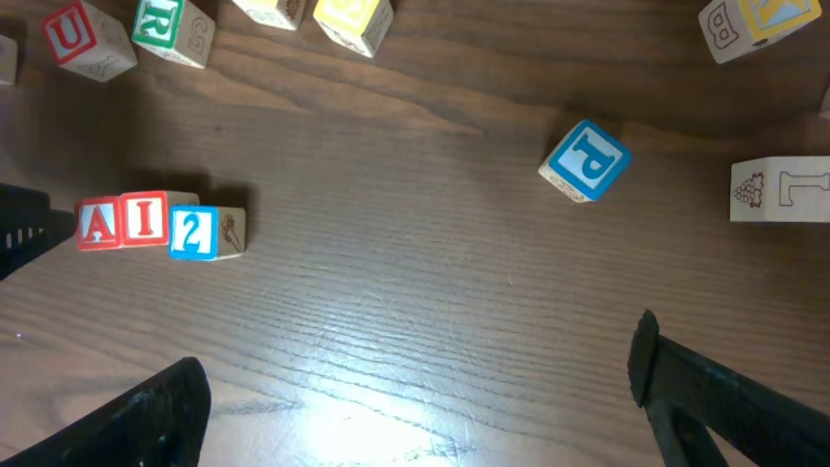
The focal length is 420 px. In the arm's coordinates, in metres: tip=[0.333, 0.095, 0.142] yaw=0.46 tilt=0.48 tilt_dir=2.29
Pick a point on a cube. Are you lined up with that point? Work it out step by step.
Cube: pixel (96, 223)
Spot straight below the gripper: (446, 299)
Error right in the image ≈ -0.201 m
Error up in the image ≈ 0.044 m
Image right, in the arm's axes = (cos(yaw), sin(yaw)) = (cos(0.46), sin(0.46)) = (0.896, 0.444)
Image up, in the arm's axes = (-sin(yaw), cos(yaw)) = (-0.444, 0.896)
Move = error right * image right + error up * image up = -0.201 * (0.896, 0.444) + 0.044 * (-0.444, 0.896) = (-0.200, -0.050) m
Target = tip + move = (0.333, 0.095) + (-0.200, -0.050) = (0.133, 0.045) m
Length of the move = sqrt((-0.200)^2 + (-0.050)^2) = 0.206 m
Lined up (within 0.02 m)? 0.206 >= 0.02, so no
